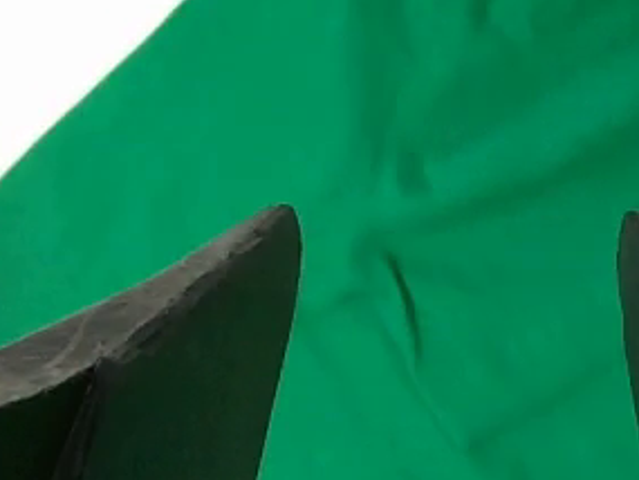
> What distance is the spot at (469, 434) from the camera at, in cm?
31.0 cm
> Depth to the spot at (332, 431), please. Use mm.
356 mm
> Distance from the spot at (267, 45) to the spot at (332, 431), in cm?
15.1 cm
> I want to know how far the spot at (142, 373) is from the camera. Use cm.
9.1 cm
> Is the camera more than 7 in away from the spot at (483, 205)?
yes
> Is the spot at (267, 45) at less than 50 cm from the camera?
yes
